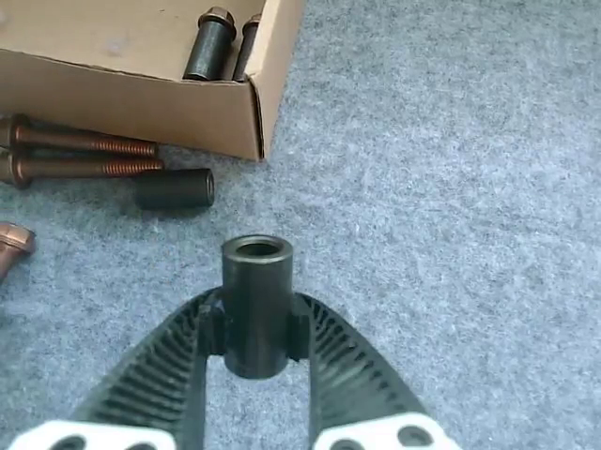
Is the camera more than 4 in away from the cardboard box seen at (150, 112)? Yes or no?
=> Yes.
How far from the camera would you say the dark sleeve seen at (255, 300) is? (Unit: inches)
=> About 4.3 in.
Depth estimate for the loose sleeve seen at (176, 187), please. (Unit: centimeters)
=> About 19.5 cm.
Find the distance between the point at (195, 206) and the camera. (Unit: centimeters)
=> About 20.2 cm.
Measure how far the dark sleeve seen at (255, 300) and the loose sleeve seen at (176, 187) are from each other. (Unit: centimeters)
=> About 10.5 cm.
